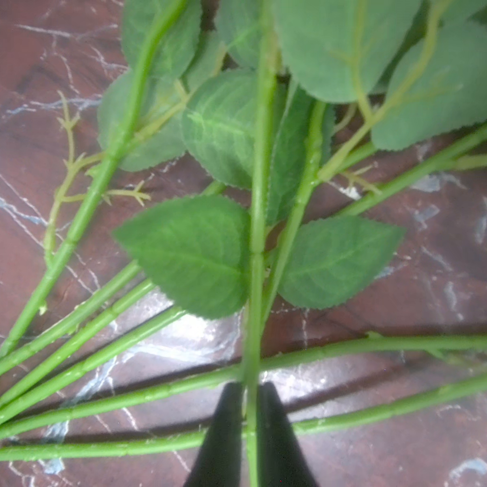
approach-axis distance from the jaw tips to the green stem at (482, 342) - 0.7in.
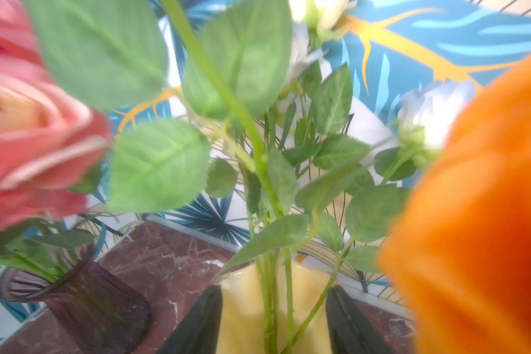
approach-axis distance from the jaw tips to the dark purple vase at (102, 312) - 5.2in.
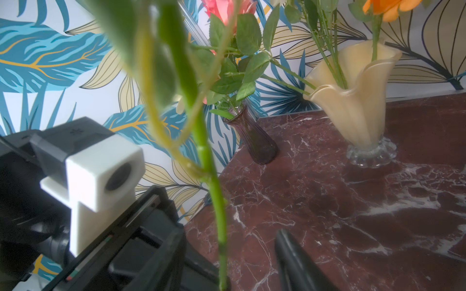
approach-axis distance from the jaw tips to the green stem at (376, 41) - 10.4in.
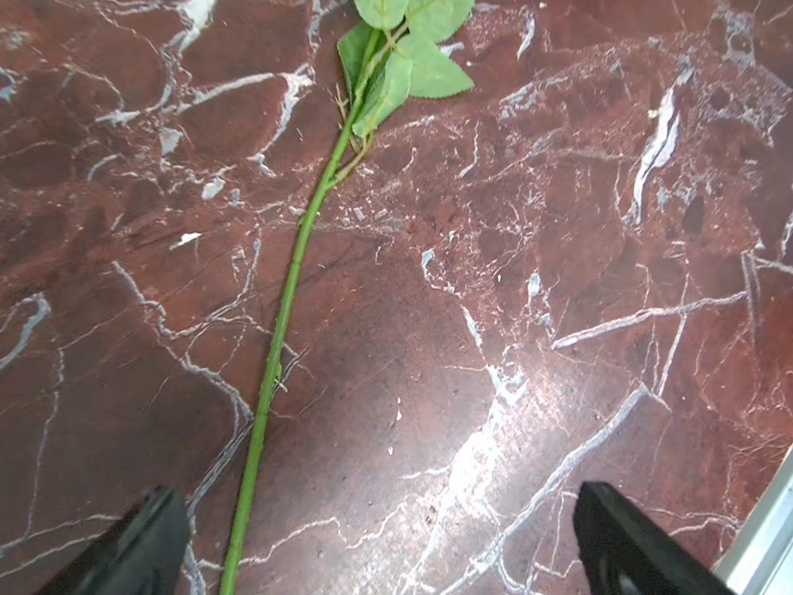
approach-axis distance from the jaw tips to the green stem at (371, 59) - 7.6in.
